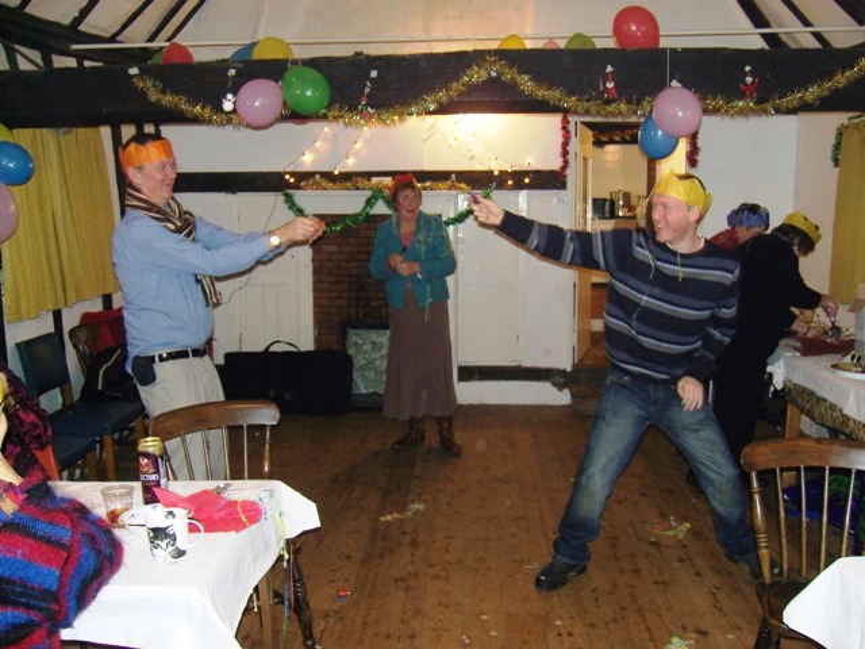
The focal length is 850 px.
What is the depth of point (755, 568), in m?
3.404
